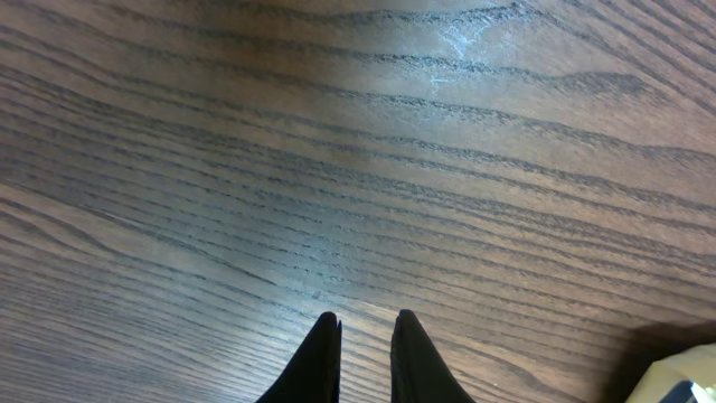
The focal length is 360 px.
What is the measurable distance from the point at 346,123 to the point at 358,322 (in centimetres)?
8.5

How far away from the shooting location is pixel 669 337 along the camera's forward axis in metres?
0.169

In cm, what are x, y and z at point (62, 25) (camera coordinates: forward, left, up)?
(10.6, 8.8, 5.2)

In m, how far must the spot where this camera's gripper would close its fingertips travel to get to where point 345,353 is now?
0.075

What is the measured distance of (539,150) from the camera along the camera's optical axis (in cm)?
12.9

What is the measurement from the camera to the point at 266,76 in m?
0.114

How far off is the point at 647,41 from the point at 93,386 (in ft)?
0.841

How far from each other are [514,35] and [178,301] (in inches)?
6.16

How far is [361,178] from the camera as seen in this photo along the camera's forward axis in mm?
129

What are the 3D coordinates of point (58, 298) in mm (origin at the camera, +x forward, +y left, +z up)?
(143, 120, -38)

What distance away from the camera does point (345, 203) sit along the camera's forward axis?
0.133 metres

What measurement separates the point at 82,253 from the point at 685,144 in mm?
227

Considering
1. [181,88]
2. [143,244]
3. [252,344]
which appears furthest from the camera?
[252,344]

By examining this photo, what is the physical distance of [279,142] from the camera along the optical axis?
123 mm

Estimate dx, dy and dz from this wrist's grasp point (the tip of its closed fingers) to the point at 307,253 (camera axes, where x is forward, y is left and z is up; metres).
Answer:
(0.045, 0.019, 0.014)

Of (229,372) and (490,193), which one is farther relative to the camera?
(229,372)

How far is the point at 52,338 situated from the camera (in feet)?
0.494

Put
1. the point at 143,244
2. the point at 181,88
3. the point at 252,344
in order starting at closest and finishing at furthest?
1. the point at 181,88
2. the point at 143,244
3. the point at 252,344

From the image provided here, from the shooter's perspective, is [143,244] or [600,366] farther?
[600,366]

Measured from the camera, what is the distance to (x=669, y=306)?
161 mm

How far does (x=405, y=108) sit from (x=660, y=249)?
0.405ft

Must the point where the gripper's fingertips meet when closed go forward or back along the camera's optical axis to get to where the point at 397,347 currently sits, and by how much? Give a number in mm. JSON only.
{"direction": "back", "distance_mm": 19}

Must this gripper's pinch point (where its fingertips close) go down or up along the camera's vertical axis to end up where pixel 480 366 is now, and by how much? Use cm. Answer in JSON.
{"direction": "down", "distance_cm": 4.3}

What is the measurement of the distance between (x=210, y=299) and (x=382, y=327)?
0.072 meters

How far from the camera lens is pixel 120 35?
4.24 inches

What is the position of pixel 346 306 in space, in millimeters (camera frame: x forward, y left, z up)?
(151, 6, -43)

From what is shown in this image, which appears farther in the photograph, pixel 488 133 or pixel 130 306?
pixel 130 306
